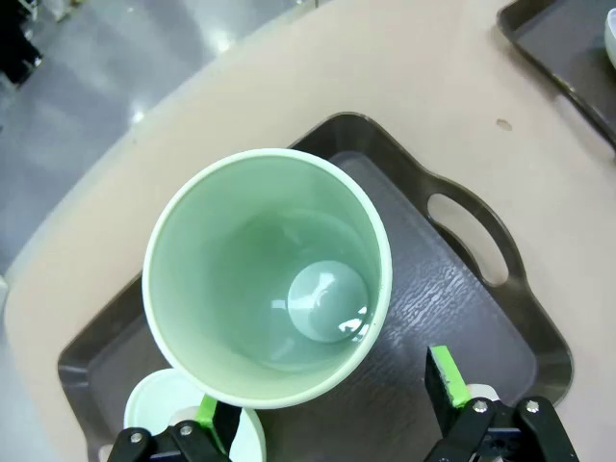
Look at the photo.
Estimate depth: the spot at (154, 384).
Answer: approx. 23.3cm
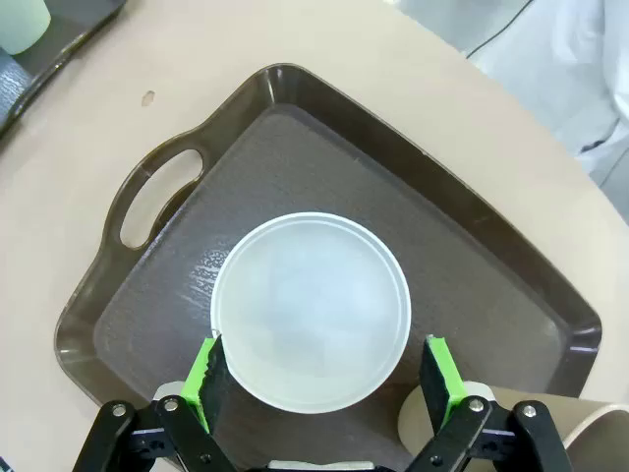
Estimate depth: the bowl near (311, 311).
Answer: approx. 22.0cm
